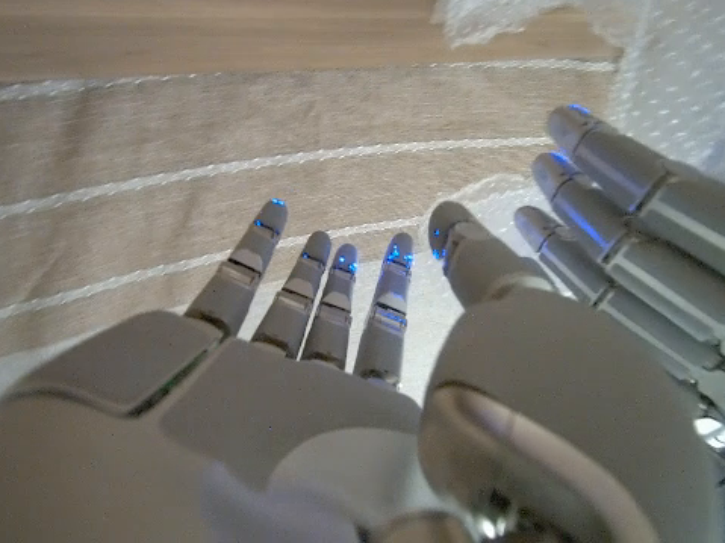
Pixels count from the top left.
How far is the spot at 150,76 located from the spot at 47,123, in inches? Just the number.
4.7
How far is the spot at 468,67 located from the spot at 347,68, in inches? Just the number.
7.5
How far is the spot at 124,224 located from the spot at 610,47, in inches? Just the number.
28.4
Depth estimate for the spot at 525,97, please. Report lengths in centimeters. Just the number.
56.1
